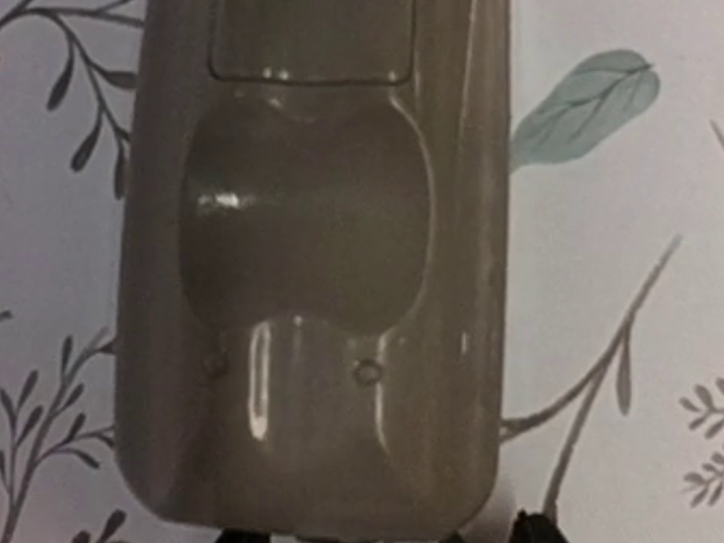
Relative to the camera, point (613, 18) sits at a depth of 10 cm.
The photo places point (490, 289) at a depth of 9 cm.
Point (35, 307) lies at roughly 11 cm from the camera.
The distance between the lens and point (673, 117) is 10 cm.
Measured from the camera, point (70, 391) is 11 cm away.
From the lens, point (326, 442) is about 8 cm away.
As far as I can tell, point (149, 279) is 9 cm from the camera.
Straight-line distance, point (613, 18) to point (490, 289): 5 cm.
